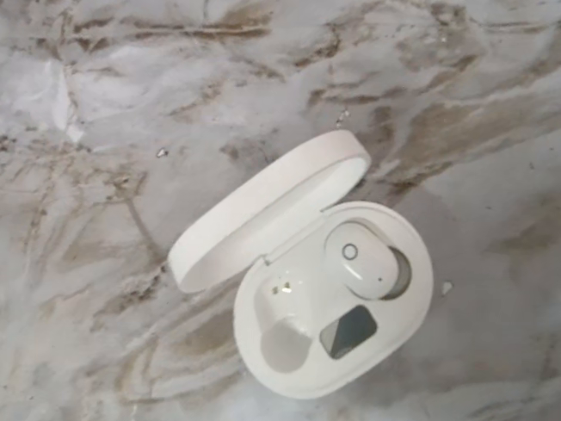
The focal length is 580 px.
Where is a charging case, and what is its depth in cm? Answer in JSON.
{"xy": [313, 337], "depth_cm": 16.2}
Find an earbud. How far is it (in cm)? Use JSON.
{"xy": [360, 257], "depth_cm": 15.9}
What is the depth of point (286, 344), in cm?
16.3
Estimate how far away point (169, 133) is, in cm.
20.6
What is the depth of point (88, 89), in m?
0.218
